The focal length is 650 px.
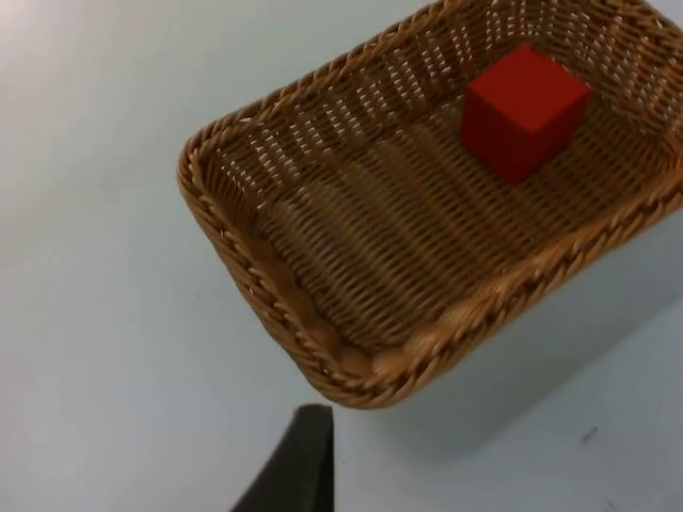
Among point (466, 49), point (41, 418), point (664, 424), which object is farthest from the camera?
point (466, 49)

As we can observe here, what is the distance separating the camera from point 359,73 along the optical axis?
1.264ft

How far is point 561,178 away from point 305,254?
16.1 centimetres

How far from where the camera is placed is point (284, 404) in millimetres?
359

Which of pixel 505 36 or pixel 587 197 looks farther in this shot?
pixel 505 36

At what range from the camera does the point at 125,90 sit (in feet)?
1.544

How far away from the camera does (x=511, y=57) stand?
37.0 cm

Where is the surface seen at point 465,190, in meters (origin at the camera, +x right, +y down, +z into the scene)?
(0.076, -0.051, 0.396)

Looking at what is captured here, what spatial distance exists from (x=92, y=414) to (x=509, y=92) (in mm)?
291

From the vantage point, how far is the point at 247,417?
35.7 cm

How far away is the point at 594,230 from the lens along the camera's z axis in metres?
0.328

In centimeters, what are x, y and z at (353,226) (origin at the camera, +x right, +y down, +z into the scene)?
(0.8, -2.9, 39.0)

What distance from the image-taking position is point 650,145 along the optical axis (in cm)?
40.1

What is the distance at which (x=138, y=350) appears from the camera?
380 millimetres

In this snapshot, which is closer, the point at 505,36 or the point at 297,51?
the point at 505,36

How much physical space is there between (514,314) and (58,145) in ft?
1.078

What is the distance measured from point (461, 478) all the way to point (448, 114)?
226 mm

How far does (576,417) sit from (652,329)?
0.069 meters

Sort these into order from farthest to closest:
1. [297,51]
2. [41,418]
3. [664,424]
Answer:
[297,51], [41,418], [664,424]

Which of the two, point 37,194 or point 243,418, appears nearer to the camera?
point 243,418

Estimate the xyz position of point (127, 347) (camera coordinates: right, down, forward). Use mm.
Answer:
(-124, 43, 381)

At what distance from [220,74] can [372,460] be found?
0.961 ft

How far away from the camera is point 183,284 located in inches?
15.63
